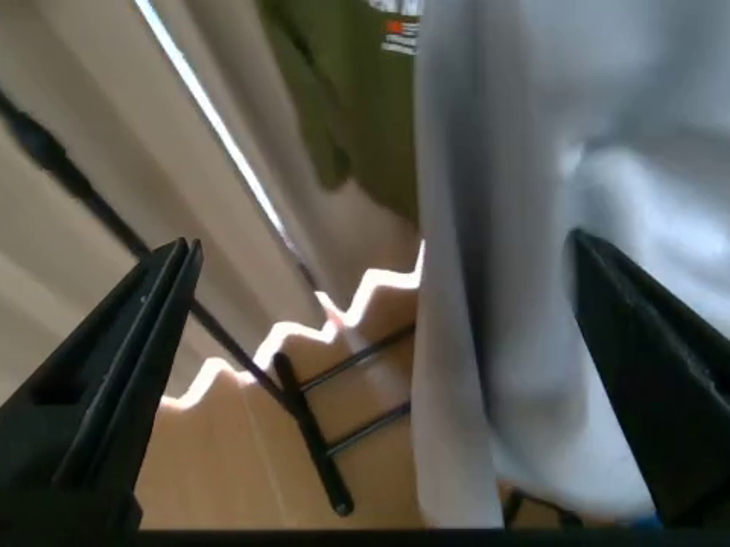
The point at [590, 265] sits 14.8 centimeters from the camera.
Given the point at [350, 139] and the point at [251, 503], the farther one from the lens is the point at [251, 503].
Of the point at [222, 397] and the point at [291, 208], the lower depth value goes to the point at [291, 208].
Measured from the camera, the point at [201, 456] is 114.0 centimeters away.
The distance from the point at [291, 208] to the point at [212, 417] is 58.5 centimeters.
